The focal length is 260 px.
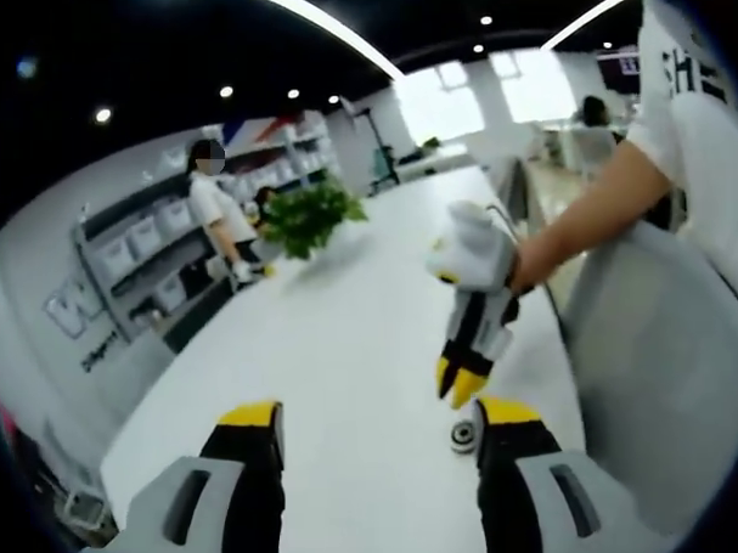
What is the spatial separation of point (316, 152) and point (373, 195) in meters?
2.590

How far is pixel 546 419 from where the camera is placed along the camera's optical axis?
21.1 centimetres

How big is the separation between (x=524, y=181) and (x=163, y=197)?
2.963 metres

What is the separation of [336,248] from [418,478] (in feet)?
3.057

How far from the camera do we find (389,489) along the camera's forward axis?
0.221 metres

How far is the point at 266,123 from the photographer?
3.339 metres

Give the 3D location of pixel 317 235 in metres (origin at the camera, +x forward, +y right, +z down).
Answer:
(0.831, -0.168, -0.136)

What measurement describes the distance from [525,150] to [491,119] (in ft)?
2.720

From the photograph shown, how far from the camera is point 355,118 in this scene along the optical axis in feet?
6.285

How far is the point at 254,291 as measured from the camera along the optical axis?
1043 mm

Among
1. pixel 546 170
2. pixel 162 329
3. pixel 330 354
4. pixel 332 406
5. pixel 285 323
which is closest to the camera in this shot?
pixel 332 406

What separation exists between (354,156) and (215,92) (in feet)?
9.666

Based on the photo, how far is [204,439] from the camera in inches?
14.64

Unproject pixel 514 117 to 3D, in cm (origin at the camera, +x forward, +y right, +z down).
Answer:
(342.5, 259.9, -287.8)

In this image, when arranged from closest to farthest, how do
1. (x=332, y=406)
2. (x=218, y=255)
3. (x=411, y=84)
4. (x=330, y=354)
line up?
(x=332, y=406) < (x=330, y=354) < (x=218, y=255) < (x=411, y=84)

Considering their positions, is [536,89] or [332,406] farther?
[536,89]

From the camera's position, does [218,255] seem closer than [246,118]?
Yes

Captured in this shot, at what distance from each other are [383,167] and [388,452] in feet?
7.092

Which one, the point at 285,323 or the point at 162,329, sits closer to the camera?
the point at 285,323

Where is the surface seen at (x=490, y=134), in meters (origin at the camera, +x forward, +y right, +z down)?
(3.778, 2.187, -2.590)

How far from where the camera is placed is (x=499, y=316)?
216 millimetres

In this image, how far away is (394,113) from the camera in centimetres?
429.8

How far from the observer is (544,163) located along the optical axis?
10.355 feet
